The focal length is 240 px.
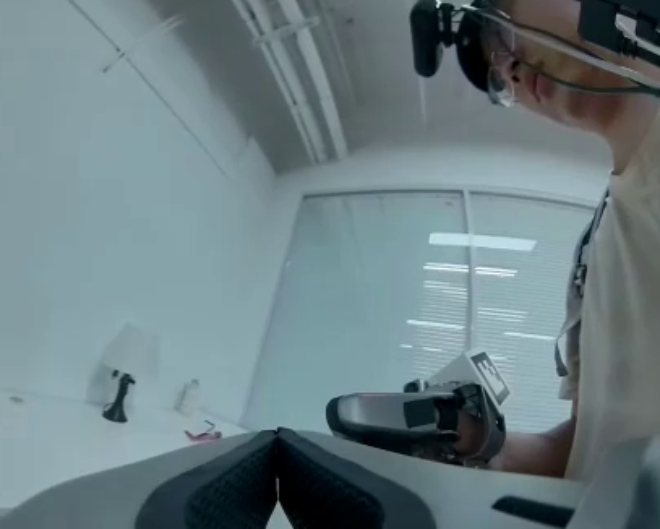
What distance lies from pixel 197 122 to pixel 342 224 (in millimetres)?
1072

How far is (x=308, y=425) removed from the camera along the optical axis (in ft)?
3.493

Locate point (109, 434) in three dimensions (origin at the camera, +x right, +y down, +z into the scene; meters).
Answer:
(-0.638, 0.494, 0.429)

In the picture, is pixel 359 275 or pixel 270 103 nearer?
pixel 359 275

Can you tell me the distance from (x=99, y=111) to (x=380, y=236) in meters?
1.539

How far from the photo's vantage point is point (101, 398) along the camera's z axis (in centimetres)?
61.5

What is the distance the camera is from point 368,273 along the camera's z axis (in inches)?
55.84

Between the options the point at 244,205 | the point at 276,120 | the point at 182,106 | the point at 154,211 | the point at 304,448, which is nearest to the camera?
the point at 304,448

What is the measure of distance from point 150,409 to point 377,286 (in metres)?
1.316

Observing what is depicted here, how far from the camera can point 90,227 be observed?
661 millimetres

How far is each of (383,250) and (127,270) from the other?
1.320 m

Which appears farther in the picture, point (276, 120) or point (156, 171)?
point (276, 120)

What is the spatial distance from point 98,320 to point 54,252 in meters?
0.313

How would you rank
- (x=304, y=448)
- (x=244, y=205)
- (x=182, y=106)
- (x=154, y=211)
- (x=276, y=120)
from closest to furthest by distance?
(x=304, y=448), (x=154, y=211), (x=182, y=106), (x=244, y=205), (x=276, y=120)

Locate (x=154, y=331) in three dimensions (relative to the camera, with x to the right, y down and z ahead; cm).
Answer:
(-79.2, 29.2, 90.4)

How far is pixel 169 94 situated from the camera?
1.006m

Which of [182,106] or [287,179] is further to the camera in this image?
[287,179]

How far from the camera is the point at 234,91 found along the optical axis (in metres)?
1.499

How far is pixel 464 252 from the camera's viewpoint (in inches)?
53.22

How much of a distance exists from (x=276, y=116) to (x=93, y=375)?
212.8cm

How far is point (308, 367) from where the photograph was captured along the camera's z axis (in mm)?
1224

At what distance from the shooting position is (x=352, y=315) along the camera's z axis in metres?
1.318

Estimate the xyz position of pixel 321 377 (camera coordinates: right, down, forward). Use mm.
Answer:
(-25, 576, 1184)
